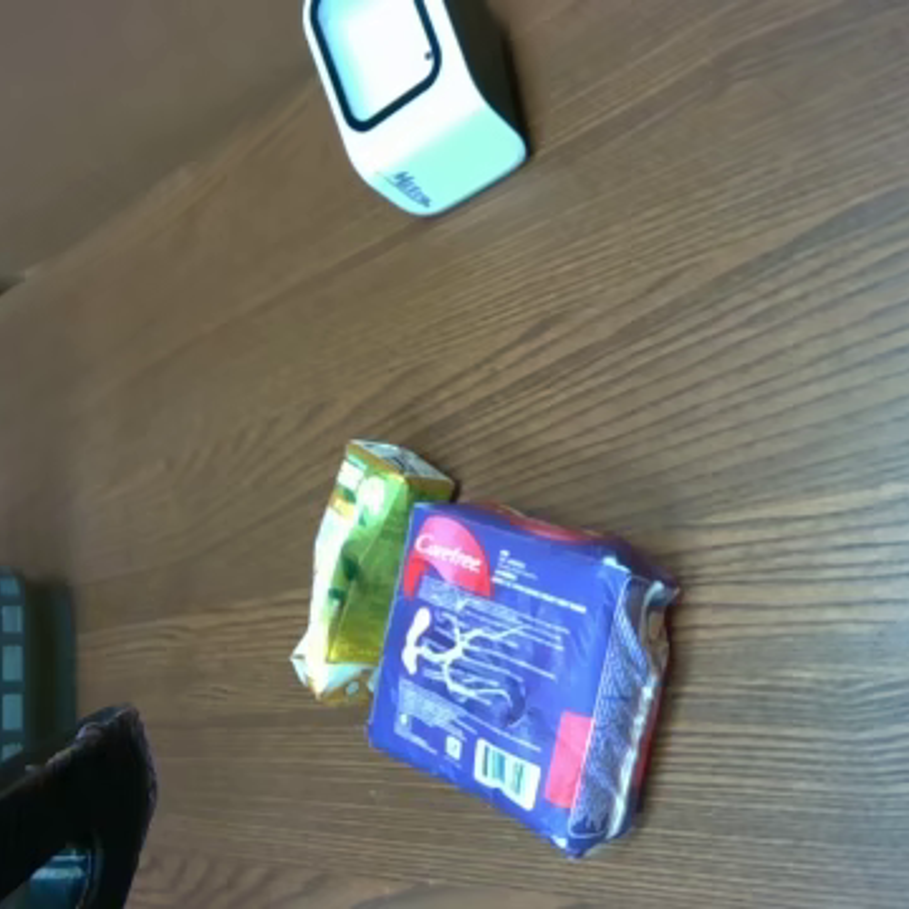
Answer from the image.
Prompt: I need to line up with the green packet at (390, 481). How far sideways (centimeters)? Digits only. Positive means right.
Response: -8

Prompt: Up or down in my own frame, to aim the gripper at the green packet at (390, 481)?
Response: down

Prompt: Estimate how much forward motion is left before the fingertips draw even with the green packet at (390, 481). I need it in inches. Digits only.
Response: 12

